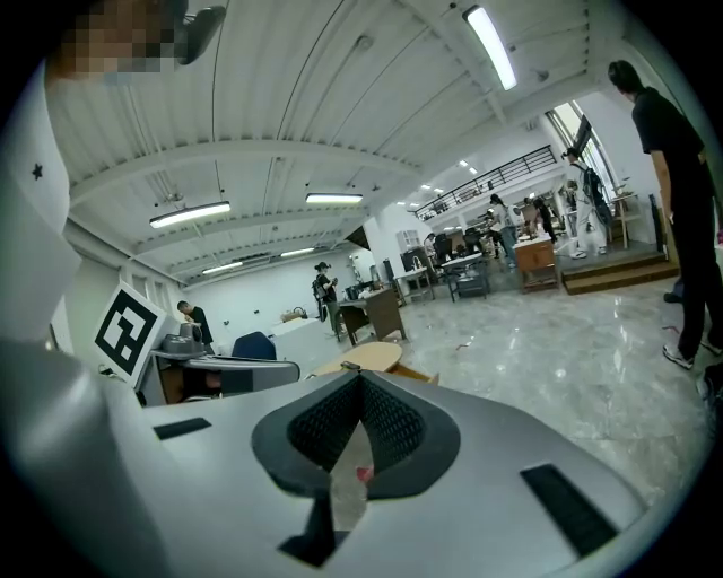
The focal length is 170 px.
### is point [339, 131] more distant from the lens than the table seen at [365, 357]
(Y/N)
Y

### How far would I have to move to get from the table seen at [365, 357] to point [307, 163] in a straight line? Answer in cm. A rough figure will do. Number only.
265

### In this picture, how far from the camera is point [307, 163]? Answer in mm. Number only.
2122

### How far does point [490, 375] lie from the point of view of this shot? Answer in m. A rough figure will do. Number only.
1.01

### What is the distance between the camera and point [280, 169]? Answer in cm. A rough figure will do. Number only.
206

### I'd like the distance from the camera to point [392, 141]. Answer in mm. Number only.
2095

